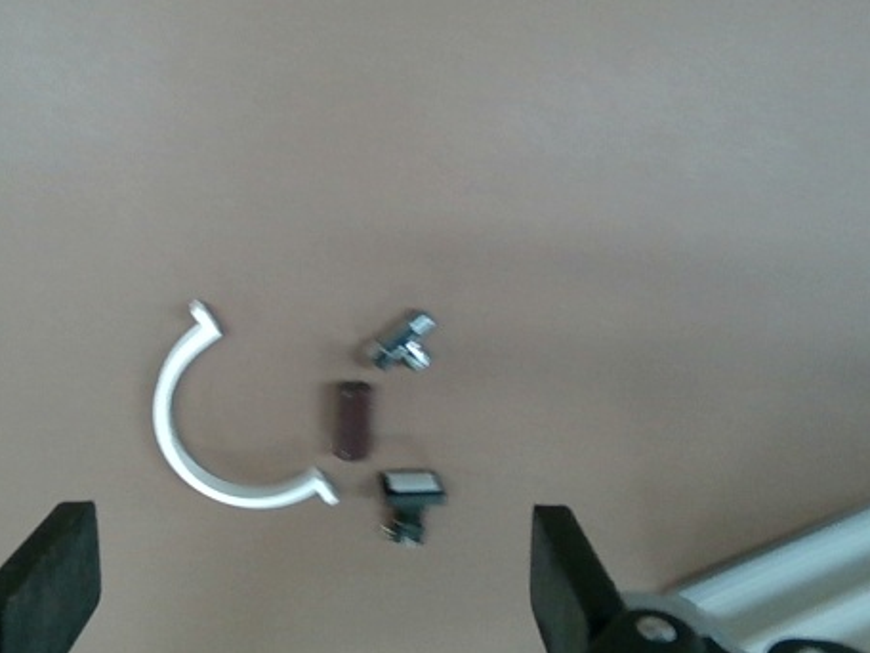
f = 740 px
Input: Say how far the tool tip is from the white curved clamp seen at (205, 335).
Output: 17.1 in
